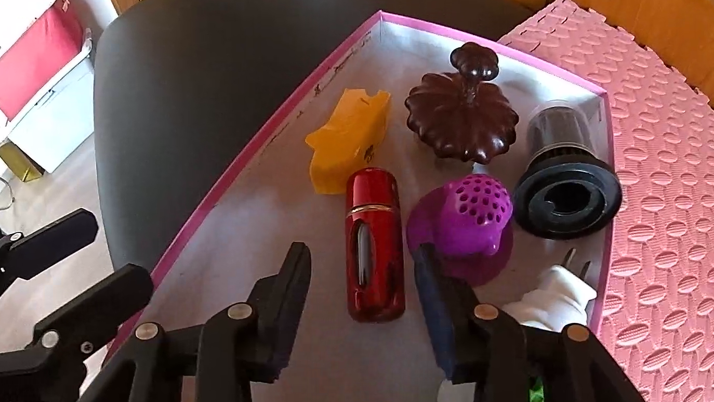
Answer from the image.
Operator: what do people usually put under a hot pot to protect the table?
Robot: a trivet or pot holder
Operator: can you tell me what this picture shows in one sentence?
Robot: a black gripper is reaching over a pink-edged tray holding a shiny red cylinder, a purple item with holes, a crumpled orange piece, a dark brown scalloped object and a few other things.
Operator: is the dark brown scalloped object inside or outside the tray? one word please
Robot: inside
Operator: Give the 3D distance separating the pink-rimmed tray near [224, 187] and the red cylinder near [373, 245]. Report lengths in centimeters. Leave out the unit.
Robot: 8.0
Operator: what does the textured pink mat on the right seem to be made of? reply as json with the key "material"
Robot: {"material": "foam"}
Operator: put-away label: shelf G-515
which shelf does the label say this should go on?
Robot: shelf G-515
